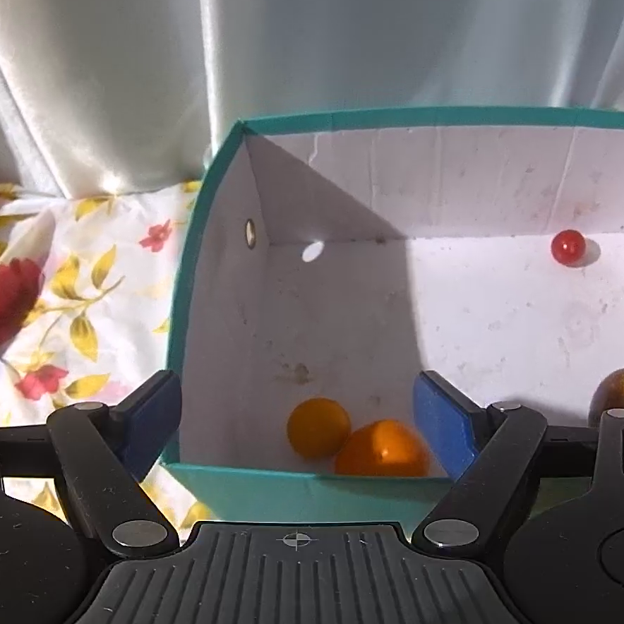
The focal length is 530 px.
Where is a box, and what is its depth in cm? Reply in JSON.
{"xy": [357, 250], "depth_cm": 36.4}
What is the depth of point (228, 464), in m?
0.248
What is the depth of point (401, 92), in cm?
40.7
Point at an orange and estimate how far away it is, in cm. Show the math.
Pixel: (318, 426)
Endpoints: (295, 450), (340, 405)
Span in the image = √((340 - 295)² + (450 - 405)²) = 64 px
Actual span ≈ 3.2 cm
Distance from the camera = focal length · actual span / span in the image = 530 · 3.2 / 64 = 26.5 cm
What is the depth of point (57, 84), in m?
0.338
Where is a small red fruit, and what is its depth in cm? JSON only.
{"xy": [569, 247], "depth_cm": 32.4}
